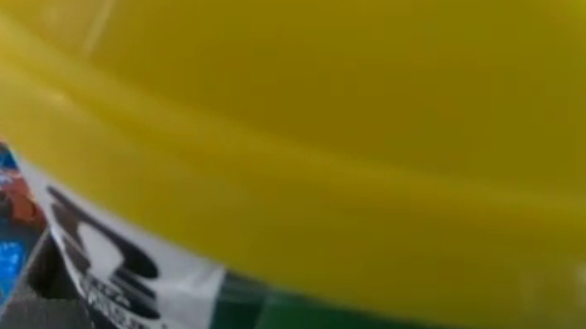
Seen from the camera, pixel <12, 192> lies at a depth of 25 inches.
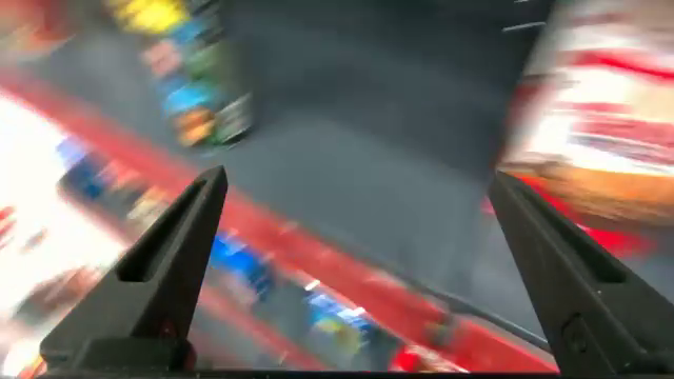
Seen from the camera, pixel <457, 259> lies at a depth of 10 inches.
